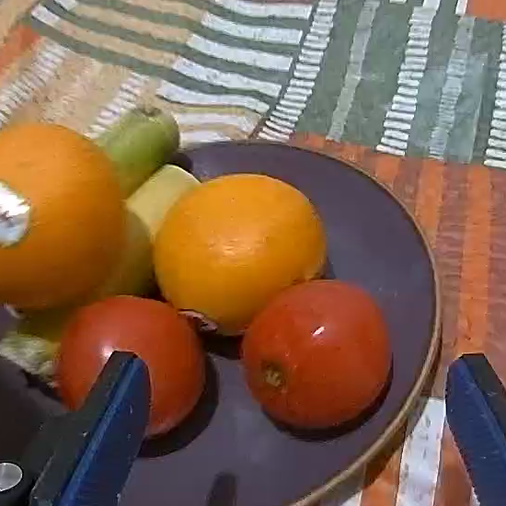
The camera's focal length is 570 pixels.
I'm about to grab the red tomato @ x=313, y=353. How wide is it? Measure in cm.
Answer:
About 4.4 cm.
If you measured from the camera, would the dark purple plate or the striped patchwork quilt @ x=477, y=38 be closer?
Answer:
The dark purple plate.
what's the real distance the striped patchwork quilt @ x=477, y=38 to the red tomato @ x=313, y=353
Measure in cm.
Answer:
About 26.9 cm.
